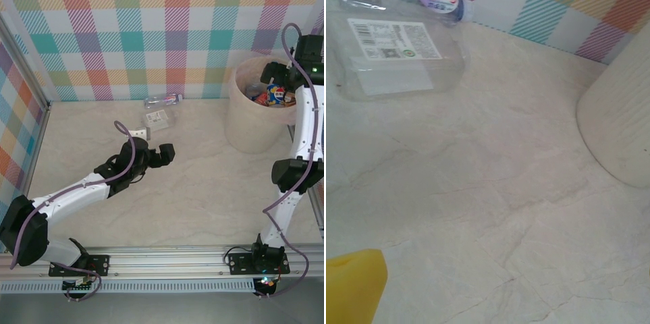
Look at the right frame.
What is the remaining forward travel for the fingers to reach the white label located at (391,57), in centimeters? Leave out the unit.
23.3
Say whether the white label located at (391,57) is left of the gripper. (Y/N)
Y
